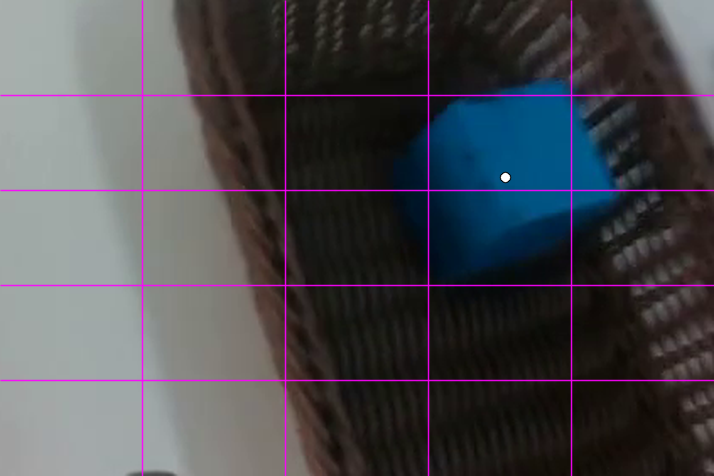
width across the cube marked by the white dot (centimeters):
7
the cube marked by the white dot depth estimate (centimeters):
35
